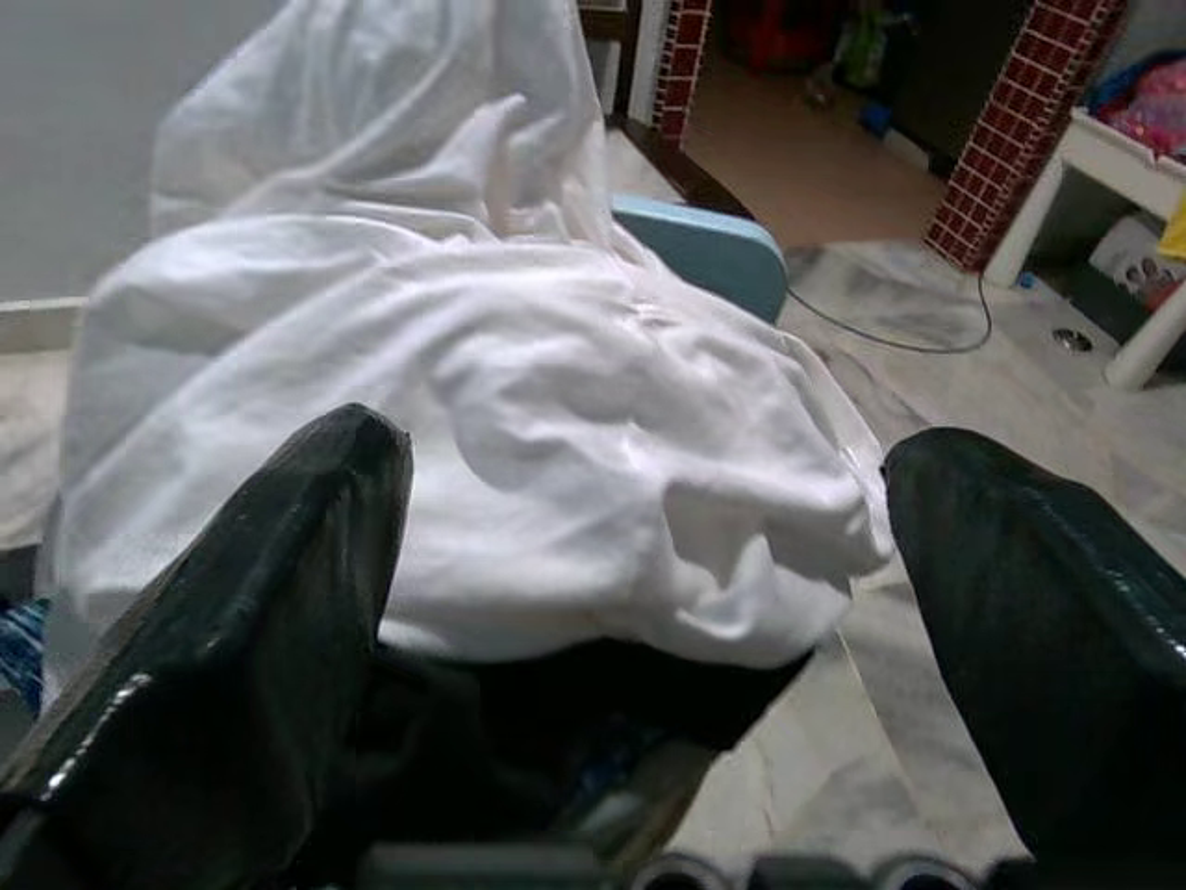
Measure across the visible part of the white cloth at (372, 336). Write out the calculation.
Actual span: about 27.3 cm
Edges: (79, 345), (766, 326)
Apparent span = sqrt((766 - 79)^2 + (345 - 326)^2) = 687 px
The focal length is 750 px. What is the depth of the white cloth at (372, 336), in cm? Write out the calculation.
Distance from the camera = focal length * actual span / apparent span = 750 * 27.3 / 687 = 29.8 cm
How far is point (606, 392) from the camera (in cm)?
25.3
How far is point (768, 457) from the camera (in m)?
0.28
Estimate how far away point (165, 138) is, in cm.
33.4
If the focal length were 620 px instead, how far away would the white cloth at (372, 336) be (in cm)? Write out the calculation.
Distance from the camera = focal length * actual span / apparent span = 620 * 27.3 / 687 = 24.6 cm
